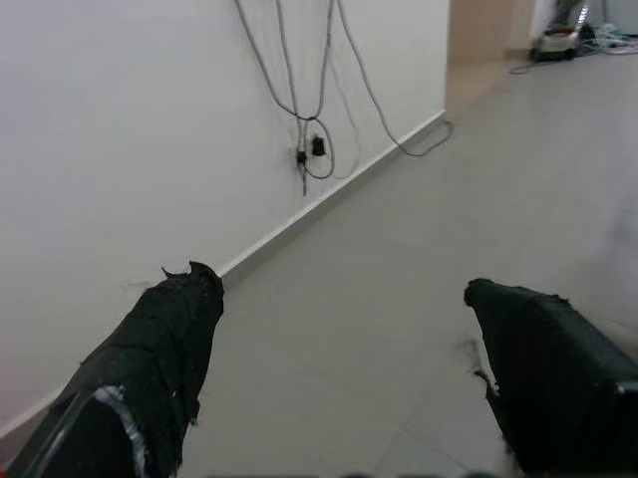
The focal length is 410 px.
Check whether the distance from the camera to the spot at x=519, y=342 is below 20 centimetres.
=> yep
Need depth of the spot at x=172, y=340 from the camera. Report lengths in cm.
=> 7.3 centimetres
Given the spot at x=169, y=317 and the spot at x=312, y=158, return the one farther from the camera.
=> the spot at x=312, y=158
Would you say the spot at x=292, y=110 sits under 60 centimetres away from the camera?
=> nope
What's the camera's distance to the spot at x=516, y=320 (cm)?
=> 8.5 centimetres
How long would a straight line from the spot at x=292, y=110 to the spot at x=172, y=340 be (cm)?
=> 119.7 centimetres
